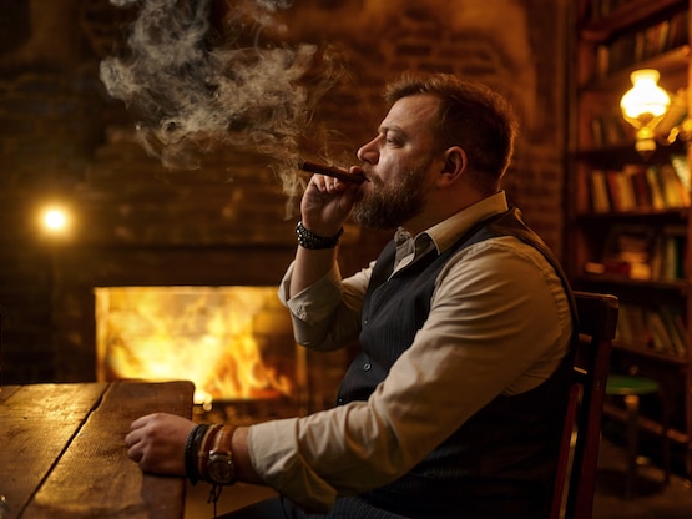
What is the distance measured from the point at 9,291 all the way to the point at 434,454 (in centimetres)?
320

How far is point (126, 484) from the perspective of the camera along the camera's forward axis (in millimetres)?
1128

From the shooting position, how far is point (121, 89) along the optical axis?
3.95 meters

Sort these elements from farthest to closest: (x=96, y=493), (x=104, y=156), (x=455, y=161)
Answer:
(x=104, y=156), (x=455, y=161), (x=96, y=493)

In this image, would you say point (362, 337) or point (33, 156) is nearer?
point (362, 337)

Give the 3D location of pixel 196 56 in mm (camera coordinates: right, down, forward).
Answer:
(-786, -1064, 3878)

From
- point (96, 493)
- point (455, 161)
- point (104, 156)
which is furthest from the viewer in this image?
point (104, 156)

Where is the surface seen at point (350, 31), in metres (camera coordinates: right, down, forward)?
(0.03, -1.25, 4.06)

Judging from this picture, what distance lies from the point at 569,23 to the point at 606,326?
3.51 meters

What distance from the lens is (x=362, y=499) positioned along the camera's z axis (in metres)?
1.41

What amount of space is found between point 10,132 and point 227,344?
1601mm

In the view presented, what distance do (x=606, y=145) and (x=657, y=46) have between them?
0.58 meters

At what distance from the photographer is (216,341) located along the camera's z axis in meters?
4.11

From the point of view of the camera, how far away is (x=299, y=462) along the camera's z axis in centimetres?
112

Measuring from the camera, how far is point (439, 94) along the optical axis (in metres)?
1.57

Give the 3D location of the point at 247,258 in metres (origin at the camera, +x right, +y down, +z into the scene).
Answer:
(-0.52, 0.00, 3.87)

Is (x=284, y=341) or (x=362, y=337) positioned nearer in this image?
(x=362, y=337)

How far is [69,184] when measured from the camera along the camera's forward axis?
12.7 ft

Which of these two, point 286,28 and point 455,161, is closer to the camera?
point 455,161

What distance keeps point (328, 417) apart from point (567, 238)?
365 centimetres

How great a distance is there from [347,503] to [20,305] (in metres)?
3.02

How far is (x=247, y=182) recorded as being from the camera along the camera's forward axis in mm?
3829

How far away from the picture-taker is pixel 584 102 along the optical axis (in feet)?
14.4
